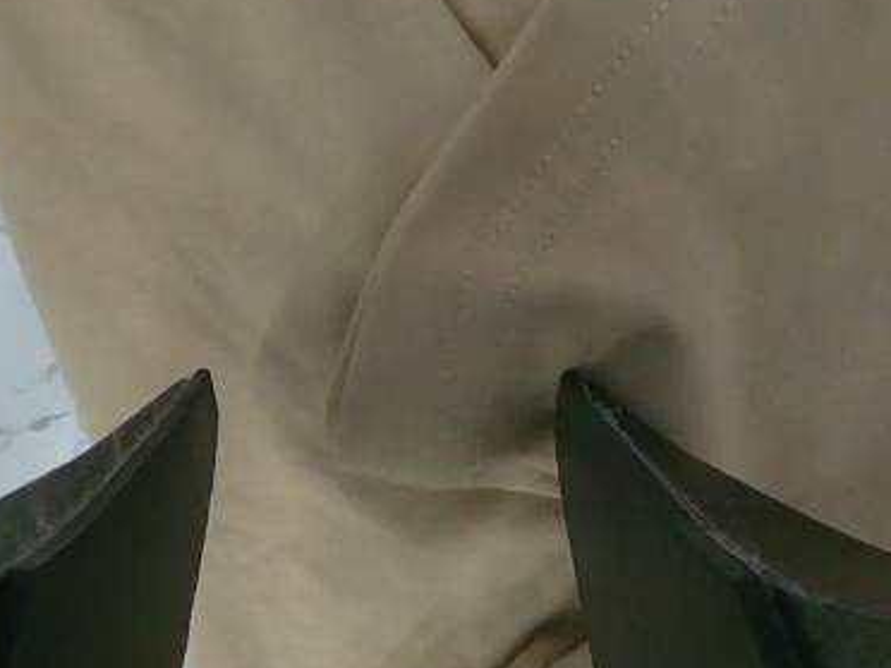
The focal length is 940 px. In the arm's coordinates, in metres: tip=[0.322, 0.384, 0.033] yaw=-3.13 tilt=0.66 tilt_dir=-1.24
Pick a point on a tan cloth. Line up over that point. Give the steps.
Tan cloth: pixel (417, 53)
Going straight down, the gripper lands at: (389, 395)
Gap right in the picture: about 0.003 m
Gap up in the picture: about 0.054 m
Picture right, in the arm's axes = (cos(yaw), sin(yaw)) = (cos(-3.13), sin(-3.13)) = (-1.000, -0.012)
Picture up, in the arm's axes = (-sin(yaw), cos(yaw)) = (0.012, -1.000)
Move = gap right * picture right + gap up * picture up = 0.003 * (-1.000, -0.012) + 0.054 * (0.012, -1.000) = (-0.002, -0.054) m
New position = tip + move = (0.322, 0.384) + (-0.002, -0.054) = (0.320, 0.330) m
Distance to move = sqrt((-0.002)^2 + (-0.054)^2) = 0.054 m
Lined up already (within 0.02 m)? 0.054 >= 0.02, so no
